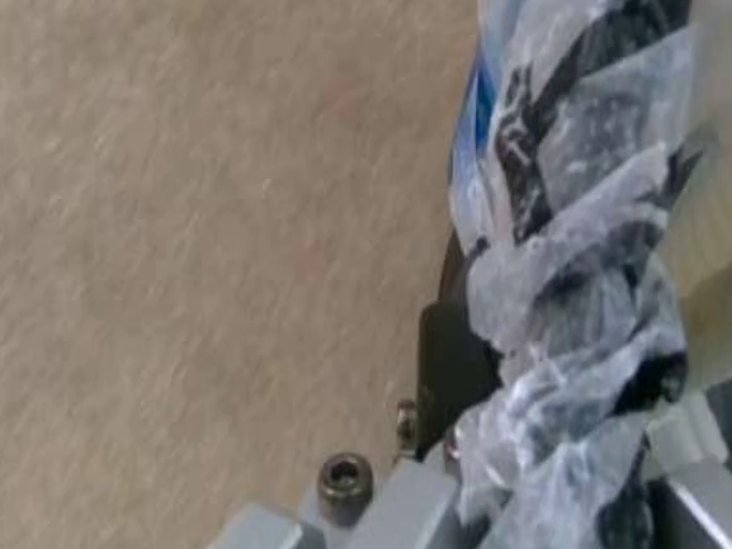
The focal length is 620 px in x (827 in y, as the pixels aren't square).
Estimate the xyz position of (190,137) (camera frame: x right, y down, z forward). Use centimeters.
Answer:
(-10.7, -6.4, 40.0)

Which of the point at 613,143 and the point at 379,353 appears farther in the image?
the point at 379,353

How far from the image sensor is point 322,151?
0.397 metres

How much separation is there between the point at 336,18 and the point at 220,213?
12.2cm

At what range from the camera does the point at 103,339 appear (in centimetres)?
36.2

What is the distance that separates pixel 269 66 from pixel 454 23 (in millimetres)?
123

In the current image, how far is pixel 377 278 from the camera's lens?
38.2 centimetres

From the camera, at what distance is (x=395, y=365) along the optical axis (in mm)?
372

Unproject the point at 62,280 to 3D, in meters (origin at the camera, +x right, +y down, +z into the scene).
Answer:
(-0.172, 0.003, 0.375)

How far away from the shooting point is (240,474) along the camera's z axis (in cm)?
34.7

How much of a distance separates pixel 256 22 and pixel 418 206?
0.454ft

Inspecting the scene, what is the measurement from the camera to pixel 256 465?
1.148 ft

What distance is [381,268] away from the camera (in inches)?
15.11

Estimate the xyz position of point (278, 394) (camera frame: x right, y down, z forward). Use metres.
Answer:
(-0.049, 0.052, 0.363)

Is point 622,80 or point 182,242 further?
point 182,242

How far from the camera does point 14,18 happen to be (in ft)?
1.357

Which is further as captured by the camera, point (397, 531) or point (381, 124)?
point (381, 124)

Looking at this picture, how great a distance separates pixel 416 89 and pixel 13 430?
274 mm

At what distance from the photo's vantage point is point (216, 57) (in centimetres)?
40.8

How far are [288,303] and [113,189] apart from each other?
0.119 m
